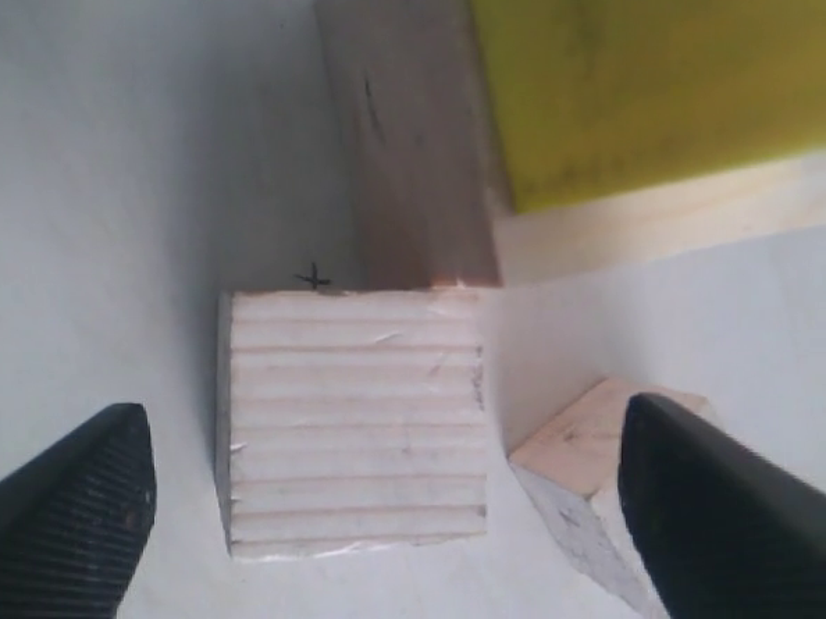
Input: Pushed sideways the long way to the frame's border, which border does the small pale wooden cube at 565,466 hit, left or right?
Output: Left.
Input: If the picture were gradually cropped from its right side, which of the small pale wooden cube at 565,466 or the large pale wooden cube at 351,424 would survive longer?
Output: The large pale wooden cube.
